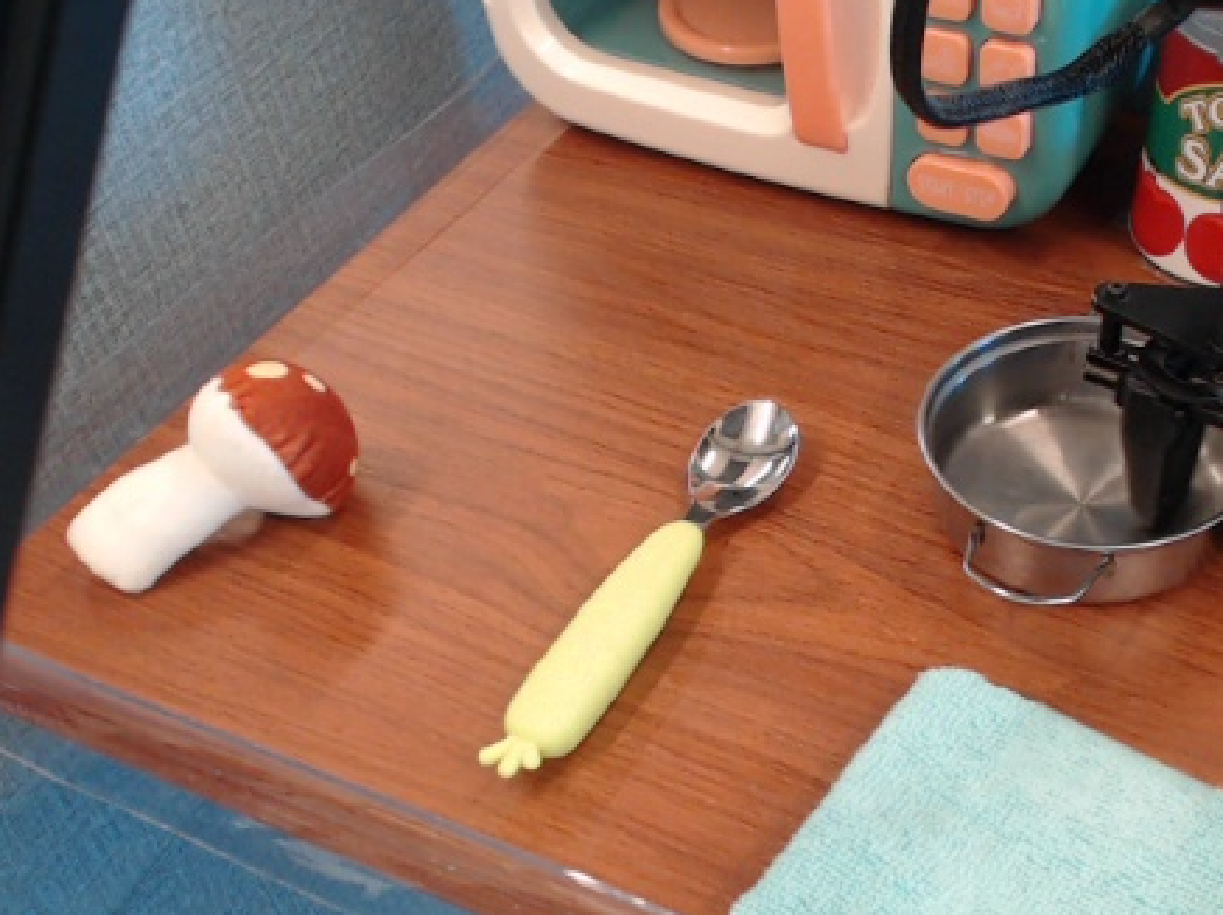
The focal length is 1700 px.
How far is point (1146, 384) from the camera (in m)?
0.46
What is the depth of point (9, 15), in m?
0.14
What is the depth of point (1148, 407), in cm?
46.4
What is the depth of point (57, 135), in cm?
14.7
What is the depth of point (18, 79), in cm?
14.2
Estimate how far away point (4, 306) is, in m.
0.15
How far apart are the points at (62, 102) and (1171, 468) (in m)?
0.38
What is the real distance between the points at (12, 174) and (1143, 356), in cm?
35.5
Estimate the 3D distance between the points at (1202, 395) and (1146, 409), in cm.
1.6
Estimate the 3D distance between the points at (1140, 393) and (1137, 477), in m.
0.03
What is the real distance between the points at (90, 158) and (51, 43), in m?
0.01
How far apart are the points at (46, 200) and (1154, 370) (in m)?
0.35
